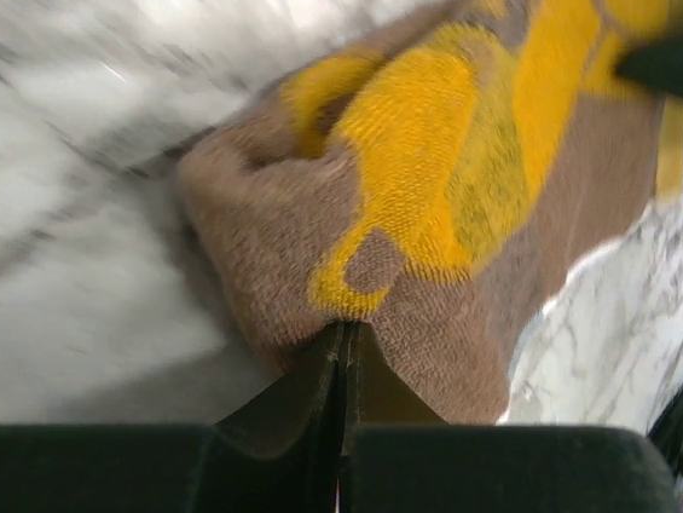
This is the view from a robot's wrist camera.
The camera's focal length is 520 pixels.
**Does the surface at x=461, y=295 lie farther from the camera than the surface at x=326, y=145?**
Yes

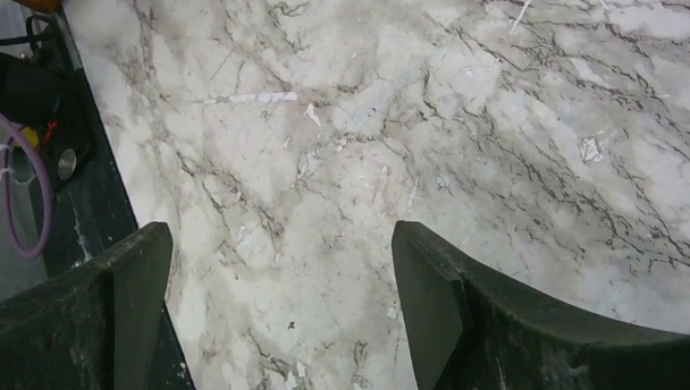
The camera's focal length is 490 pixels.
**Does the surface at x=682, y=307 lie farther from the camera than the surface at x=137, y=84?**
No

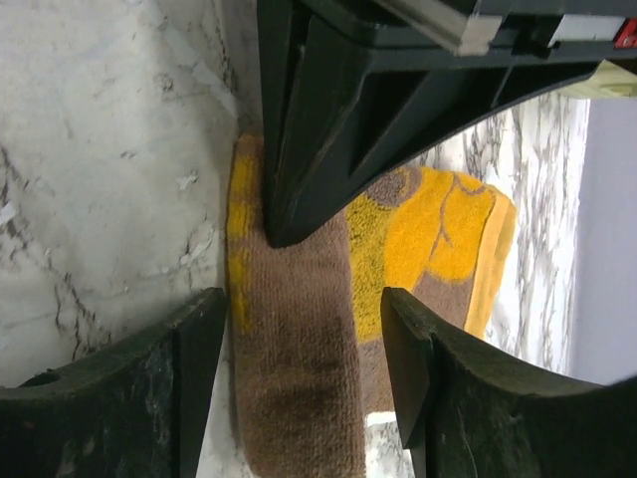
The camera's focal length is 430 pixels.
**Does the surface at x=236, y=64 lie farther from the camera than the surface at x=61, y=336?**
Yes

